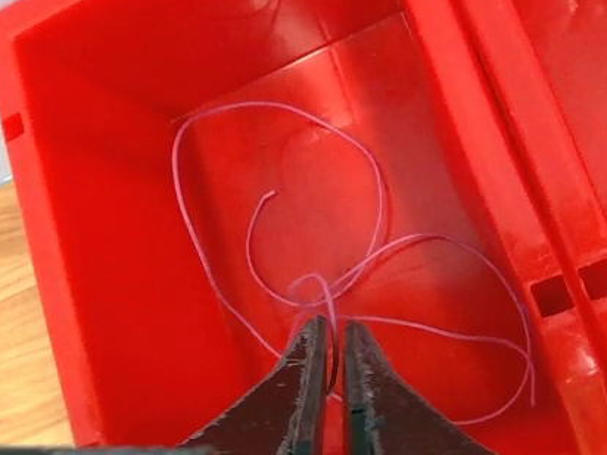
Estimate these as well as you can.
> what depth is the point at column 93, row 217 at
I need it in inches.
7.2 in
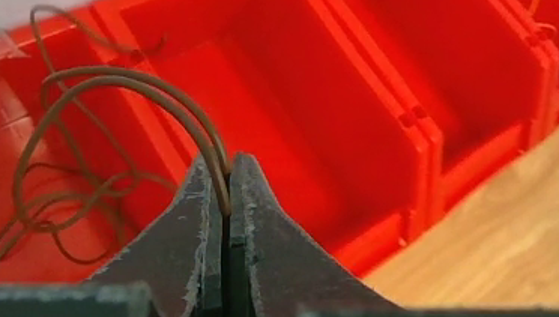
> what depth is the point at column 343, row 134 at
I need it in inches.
14.7 in
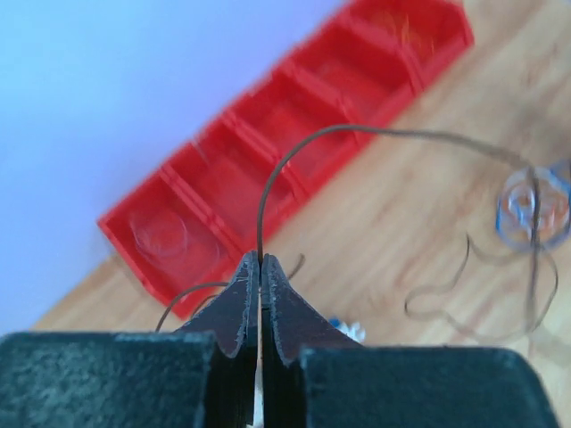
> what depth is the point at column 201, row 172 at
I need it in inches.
24.1 in
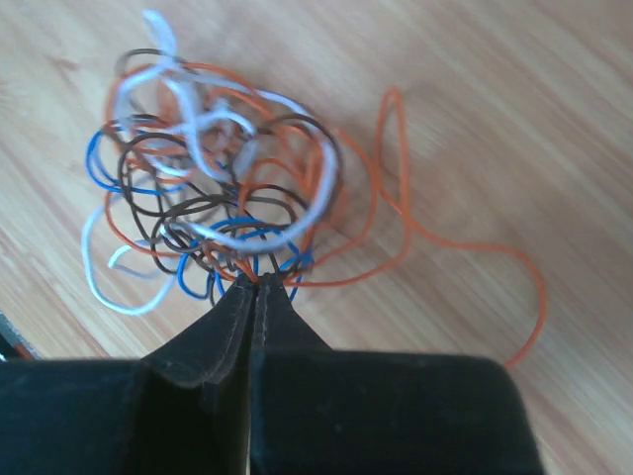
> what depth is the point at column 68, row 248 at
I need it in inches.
9.7 in
